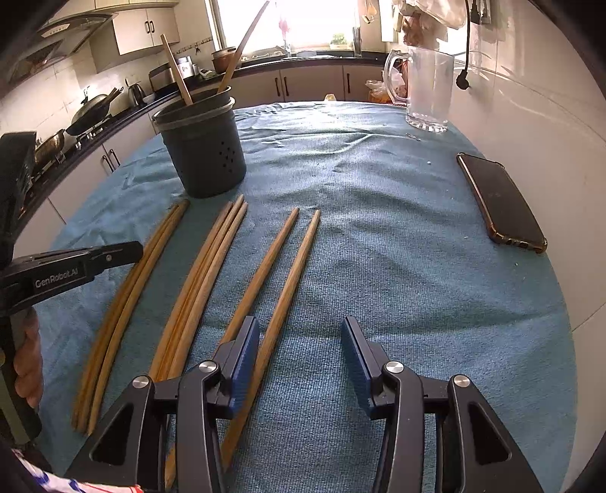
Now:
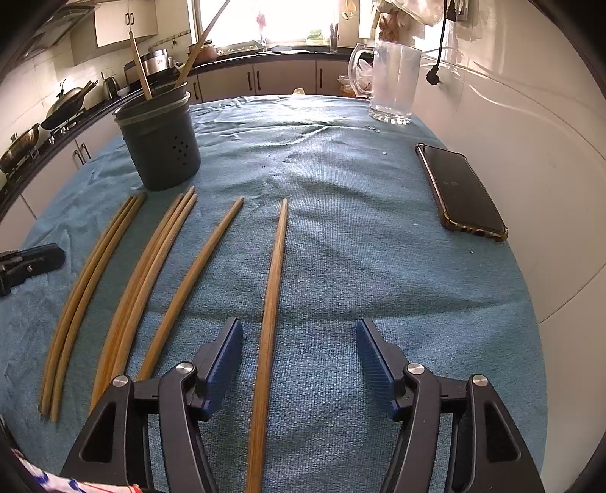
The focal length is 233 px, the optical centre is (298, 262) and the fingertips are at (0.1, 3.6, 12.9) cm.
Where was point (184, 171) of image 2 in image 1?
[230, 178]
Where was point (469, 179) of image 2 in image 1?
[510, 190]
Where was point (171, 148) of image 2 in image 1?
[217, 154]
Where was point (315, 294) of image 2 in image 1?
[381, 308]
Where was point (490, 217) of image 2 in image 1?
[531, 228]
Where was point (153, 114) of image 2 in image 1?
[198, 119]
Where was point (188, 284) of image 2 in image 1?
[250, 299]
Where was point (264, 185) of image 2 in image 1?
[317, 195]
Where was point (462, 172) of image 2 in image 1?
[502, 182]
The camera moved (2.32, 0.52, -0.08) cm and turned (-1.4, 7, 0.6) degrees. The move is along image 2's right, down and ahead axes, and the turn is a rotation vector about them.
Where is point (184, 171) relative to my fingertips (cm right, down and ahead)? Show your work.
Match in image 1: (230, 178)
Lens distortion: too large to triangulate
Depth ≈ 21.0 cm
Right of the camera ≈ -12.0 cm
Down from the camera ≈ -9.5 cm
From the fingertips = (right, down, depth) - fingertips = (-12.0, -9.5, 21.0) - (0.1, 3.6, 12.9) = (-12.1, -13.1, 8.1) cm
Is that point where the fingertips would close? no
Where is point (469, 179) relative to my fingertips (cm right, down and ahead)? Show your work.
Match in image 1: (510, 190)
Lens distortion: too large to triangulate
Depth ≈ 20.4 cm
Right of the camera ≈ 19.9 cm
Down from the camera ≈ -9.6 cm
From the fingertips = (right, down, depth) - fingertips = (19.9, -9.6, 20.4) - (0.1, 3.6, 12.9) = (19.8, -13.2, 7.5) cm
Is that point where the fingertips would close? no
